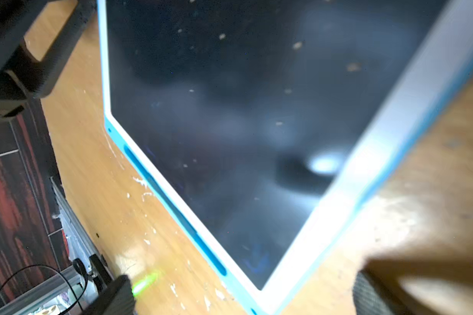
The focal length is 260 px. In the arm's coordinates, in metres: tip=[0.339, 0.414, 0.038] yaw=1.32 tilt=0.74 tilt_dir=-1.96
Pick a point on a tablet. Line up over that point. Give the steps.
Tablet: at (295, 37)
Where the gripper would land: (276, 247)
Offset right in the picture ~ 0.004 m
Offset up in the picture ~ 0.081 m
Picture right, in the arm's axes = (cos(yaw), sin(yaw)) = (cos(1.32), sin(1.32)) = (0.248, 0.969)
Picture up, in the arm's axes = (-sin(yaw), cos(yaw)) = (-0.969, 0.248)
Move = offset right * picture right + offset up * picture up = 0.004 * (0.248, 0.969) + 0.081 * (-0.969, 0.248) = (-0.077, 0.024) m
Target = tip + move = (0.339, 0.414) + (-0.077, 0.024) = (0.262, 0.438) m
Length of the move = sqrt((-0.077)**2 + 0.024**2) = 0.081 m
Lined up before the move (within 0.02 m)? 0.081 >= 0.02, so no
